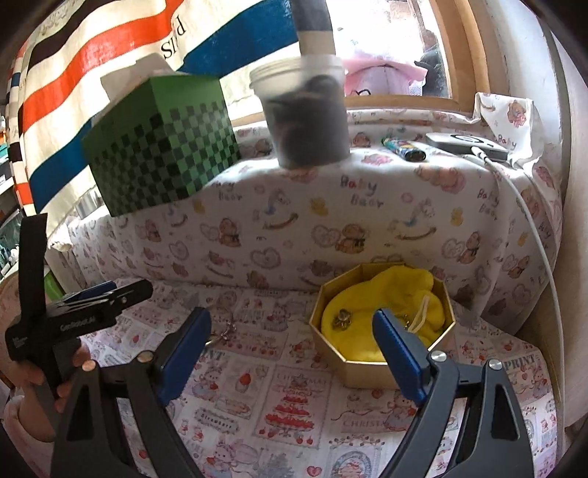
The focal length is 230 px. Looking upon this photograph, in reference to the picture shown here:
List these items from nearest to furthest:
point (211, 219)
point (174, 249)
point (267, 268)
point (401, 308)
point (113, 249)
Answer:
point (401, 308), point (211, 219), point (267, 268), point (174, 249), point (113, 249)

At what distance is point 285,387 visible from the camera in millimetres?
168

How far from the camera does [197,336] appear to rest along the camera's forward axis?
90 millimetres

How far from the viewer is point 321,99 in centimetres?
16.3

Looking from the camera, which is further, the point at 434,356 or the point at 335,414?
the point at 335,414

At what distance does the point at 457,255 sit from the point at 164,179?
30.7cm

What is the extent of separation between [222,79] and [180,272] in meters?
0.285

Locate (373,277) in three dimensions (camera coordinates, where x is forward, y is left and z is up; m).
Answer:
(0.225, -0.085, -0.030)

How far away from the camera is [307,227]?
21.8 centimetres

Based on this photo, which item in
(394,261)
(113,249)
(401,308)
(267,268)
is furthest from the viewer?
(113,249)

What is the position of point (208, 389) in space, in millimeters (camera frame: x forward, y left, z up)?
(172, 79, -134)

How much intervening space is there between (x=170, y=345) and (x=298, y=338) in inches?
6.22

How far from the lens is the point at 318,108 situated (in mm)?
167

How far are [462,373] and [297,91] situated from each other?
214mm

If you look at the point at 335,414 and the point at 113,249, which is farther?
the point at 113,249

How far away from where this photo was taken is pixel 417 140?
0.219 metres

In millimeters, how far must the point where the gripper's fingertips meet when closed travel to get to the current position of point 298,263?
117

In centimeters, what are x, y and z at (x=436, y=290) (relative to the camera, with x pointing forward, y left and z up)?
(17.3, -13.1, -3.9)

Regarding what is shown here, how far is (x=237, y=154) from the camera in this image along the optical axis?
291 millimetres

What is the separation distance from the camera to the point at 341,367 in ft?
0.479

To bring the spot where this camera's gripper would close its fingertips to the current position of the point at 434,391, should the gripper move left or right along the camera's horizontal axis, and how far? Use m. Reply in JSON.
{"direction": "right", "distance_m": 0.043}

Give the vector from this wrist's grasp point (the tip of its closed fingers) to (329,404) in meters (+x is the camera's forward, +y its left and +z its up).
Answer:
(0.018, -0.028, -0.089)

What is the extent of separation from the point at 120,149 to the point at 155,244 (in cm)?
15.3

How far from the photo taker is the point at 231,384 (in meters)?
0.176

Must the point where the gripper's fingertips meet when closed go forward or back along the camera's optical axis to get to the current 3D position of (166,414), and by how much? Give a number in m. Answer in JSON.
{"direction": "back", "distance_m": 0.086}

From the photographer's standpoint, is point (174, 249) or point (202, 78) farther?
point (174, 249)

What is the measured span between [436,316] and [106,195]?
1.333 ft
